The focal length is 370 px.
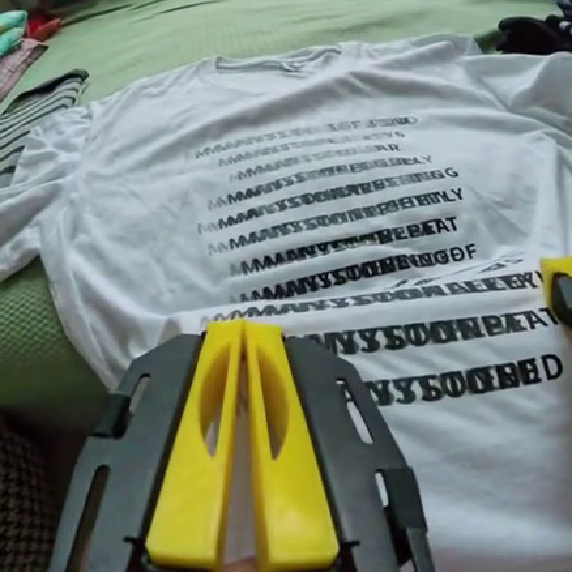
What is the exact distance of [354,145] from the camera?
0.367 metres

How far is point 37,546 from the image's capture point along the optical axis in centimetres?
46.0

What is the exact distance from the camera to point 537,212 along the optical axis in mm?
300

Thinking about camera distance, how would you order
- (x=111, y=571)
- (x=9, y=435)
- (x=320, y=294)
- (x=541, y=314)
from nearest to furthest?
(x=111, y=571) → (x=541, y=314) → (x=320, y=294) → (x=9, y=435)

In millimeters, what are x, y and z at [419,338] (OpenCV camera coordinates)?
(66, 24, 173)

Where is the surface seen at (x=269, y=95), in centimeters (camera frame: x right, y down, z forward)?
(-1.6, -23.4, 42.4)

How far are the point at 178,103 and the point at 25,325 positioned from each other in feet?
1.082

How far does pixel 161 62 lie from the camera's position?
0.545m

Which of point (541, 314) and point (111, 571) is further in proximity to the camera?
point (541, 314)

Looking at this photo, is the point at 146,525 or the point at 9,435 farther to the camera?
the point at 9,435

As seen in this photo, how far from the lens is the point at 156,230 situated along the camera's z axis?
13.06 inches

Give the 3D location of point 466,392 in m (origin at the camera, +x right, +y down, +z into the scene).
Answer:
(0.085, 0.046, 0.155)

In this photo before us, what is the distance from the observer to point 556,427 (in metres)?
0.137

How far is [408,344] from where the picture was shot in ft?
0.565

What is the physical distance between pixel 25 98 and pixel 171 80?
0.308 m

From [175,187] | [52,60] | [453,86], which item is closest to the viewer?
[175,187]

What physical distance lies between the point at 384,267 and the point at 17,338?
34.5cm

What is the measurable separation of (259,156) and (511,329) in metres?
0.289

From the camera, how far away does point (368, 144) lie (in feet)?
1.201

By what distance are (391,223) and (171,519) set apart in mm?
289

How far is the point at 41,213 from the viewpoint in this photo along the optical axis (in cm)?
34.0

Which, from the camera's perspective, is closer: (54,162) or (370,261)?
(370,261)
